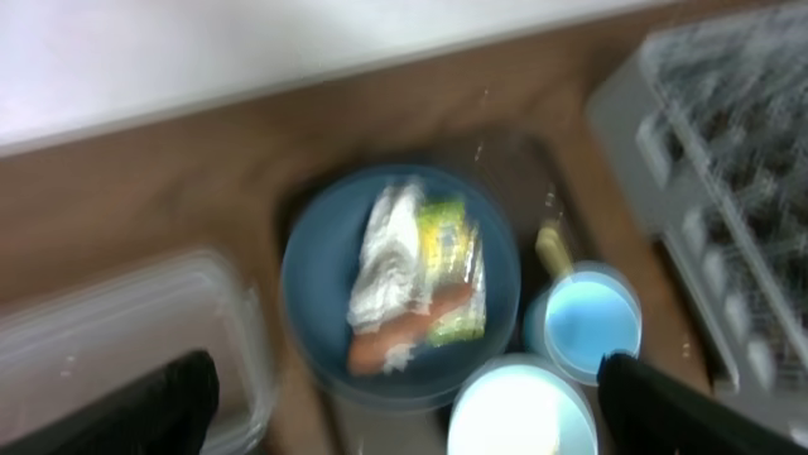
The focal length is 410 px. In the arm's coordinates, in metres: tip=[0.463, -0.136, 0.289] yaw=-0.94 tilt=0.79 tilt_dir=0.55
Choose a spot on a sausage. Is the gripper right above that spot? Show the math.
Sausage: at (402, 330)
Going straight down, the gripper lands at: (377, 370)
Gap right in the image ≈ 0.021 m
Gap up in the image ≈ 0.033 m
Image right, in the arm's axes = (cos(yaw), sin(yaw)) = (cos(-0.94), sin(-0.94)) = (0.590, -0.808)
Image up, in the arm's axes = (-sin(yaw), cos(yaw)) = (0.808, 0.590)
Move = gap right × image right + gap up × image up = 0.021 × (0.590, -0.808) + 0.033 × (0.808, 0.590) = (0.039, 0.003) m
Target = tip + move = (0.463, -0.136) + (0.039, 0.003) = (0.502, -0.133) m
Distance to move = √(0.039² + 0.003²) = 0.039 m
Lined up (within 0.02 m)? 0.039 ≥ 0.02, so no
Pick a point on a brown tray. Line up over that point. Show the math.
Brown tray: at (500, 158)
Going straight down, the gripper lands at: (377, 370)
Gap right in the image ≈ 0.126 m
Gap up in the image ≈ 0.219 m
Image right, in the arm's axes = (cos(yaw), sin(yaw)) = (cos(-0.94), sin(-0.94)) = (0.590, -0.808)
Image up, in the arm's axes = (-sin(yaw), cos(yaw)) = (0.808, 0.590)
Move = gap right × image right + gap up × image up = 0.126 × (0.590, -0.808) + 0.219 × (0.808, 0.590) = (0.251, 0.027) m
Target = tip + move = (0.463, -0.136) + (0.251, 0.027) = (0.714, -0.109) m
Distance to move = √(0.251² + 0.027²) = 0.252 m
Lined up already (within 0.02 m)? 0.252 ≥ 0.02, so no
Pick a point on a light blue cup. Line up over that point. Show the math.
Light blue cup: at (585, 316)
Going straight down, the gripper lands at: (377, 370)
Gap right in the image ≈ 0.174 m
Gap up in the image ≈ 0.045 m
Image right, in the arm's axes = (cos(yaw), sin(yaw)) = (cos(-0.94), sin(-0.94)) = (0.590, -0.808)
Image up, in the arm's axes = (-sin(yaw), cos(yaw)) = (0.808, 0.590)
Move = gap right × image right + gap up × image up = 0.174 × (0.590, -0.808) + 0.045 × (0.808, 0.590) = (0.139, -0.114) m
Target = tip + move = (0.463, -0.136) + (0.139, -0.114) = (0.602, -0.250) m
Distance to move = √(0.139² + (-0.114)²) = 0.180 m
Lined up already (within 0.02 m)? 0.180 ≥ 0.02, so no
